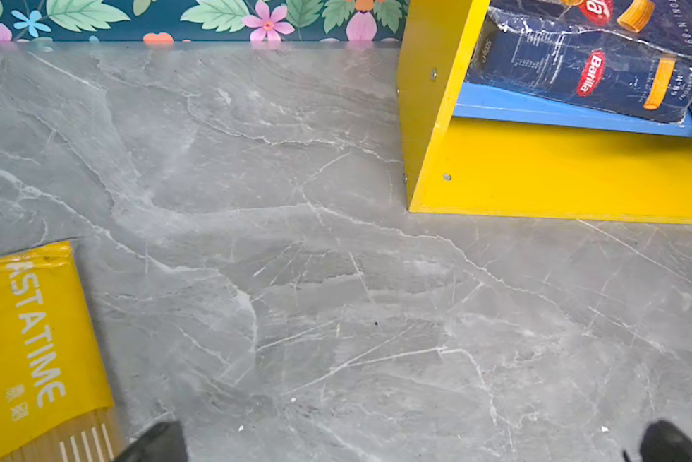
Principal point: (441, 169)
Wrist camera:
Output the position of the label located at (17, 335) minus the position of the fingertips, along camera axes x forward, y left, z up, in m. [0.230, 0.273, -0.049]
